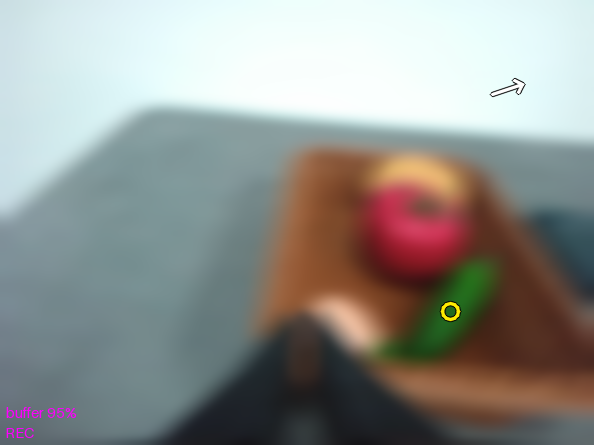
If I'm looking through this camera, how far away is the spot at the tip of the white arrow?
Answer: 70.5 centimeters.
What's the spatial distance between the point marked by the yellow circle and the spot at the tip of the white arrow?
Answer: 57.3 centimeters.
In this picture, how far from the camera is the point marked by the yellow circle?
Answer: 28.7 centimeters.
